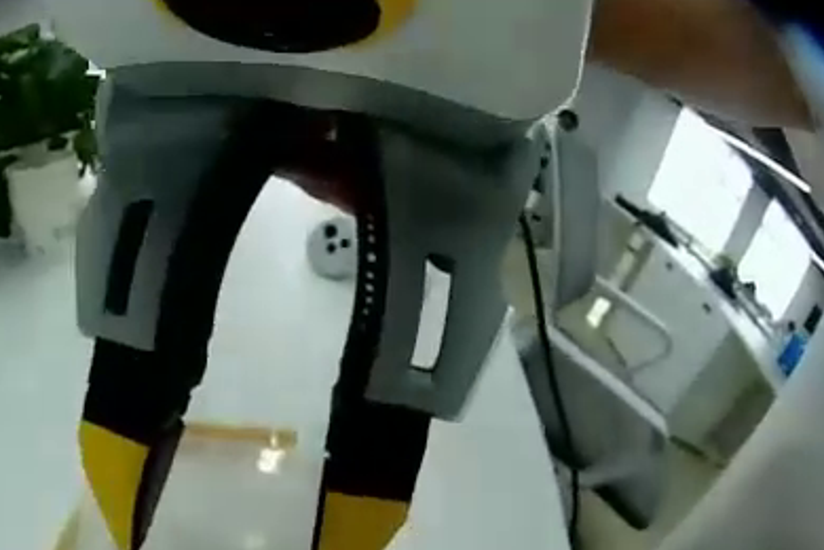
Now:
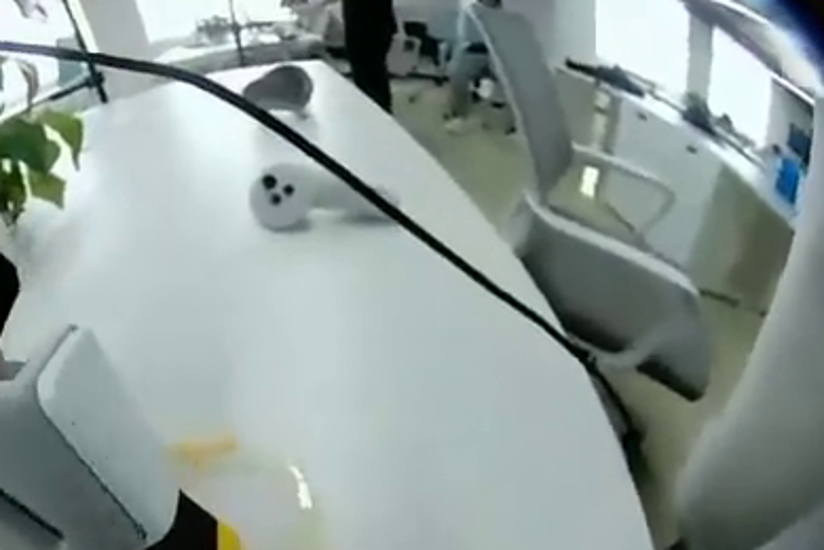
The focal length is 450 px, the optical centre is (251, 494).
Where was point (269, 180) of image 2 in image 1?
[330, 230]
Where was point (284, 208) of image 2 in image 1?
[336, 258]
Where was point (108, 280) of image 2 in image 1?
hidden
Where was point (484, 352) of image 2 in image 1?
[476, 431]
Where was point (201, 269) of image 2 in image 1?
[251, 289]
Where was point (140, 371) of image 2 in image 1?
hidden
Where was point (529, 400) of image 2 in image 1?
[503, 479]
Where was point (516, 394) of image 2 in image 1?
[494, 471]
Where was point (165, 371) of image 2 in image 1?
hidden
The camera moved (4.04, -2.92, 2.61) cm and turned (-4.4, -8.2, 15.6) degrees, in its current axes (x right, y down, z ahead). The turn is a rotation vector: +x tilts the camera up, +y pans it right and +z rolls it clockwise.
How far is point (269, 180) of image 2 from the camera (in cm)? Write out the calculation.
Match in image 1: (330, 230)
Lens distortion: too large to triangulate
Depth by eye ≈ 33.6 cm
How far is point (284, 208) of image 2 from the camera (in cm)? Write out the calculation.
Match in image 1: (336, 258)
Lens distortion: too large to triangulate
Depth by eye ≈ 33.6 cm
